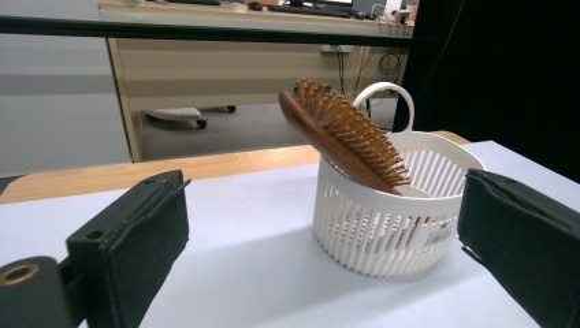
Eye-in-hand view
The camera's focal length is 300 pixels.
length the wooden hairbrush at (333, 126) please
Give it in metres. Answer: 0.110 m
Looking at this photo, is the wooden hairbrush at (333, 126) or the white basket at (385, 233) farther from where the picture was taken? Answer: The white basket
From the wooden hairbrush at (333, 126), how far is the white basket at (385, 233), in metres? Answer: 0.107 m
